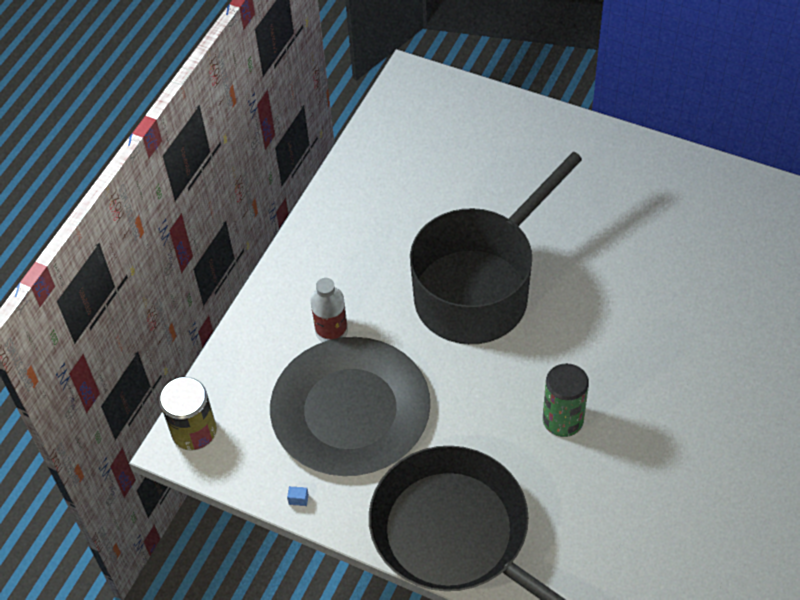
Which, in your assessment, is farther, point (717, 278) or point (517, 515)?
point (717, 278)

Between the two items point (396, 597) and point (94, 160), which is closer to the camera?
point (396, 597)

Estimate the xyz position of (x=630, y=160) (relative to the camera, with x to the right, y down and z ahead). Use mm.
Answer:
(416, -252, 2539)

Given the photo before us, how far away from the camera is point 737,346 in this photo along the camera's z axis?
7.566 feet

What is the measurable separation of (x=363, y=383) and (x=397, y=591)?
70.8 centimetres

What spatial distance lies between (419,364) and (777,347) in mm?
586

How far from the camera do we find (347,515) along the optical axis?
2.16 meters

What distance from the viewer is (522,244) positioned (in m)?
2.33

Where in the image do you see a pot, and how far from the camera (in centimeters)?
[477,268], 241.1 centimeters

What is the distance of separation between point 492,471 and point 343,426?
25.4cm

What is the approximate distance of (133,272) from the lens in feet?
7.87

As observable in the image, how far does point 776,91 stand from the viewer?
10.013ft

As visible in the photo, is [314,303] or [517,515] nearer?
[517,515]

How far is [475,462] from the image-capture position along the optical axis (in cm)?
217.1

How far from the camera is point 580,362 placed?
230.0 cm

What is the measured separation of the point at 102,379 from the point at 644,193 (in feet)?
3.29

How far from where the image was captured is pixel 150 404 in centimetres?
264.4

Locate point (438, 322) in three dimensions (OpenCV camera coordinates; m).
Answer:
(0.063, 0.037, 2.302)

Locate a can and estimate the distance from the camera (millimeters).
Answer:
[188, 413], 2147 millimeters
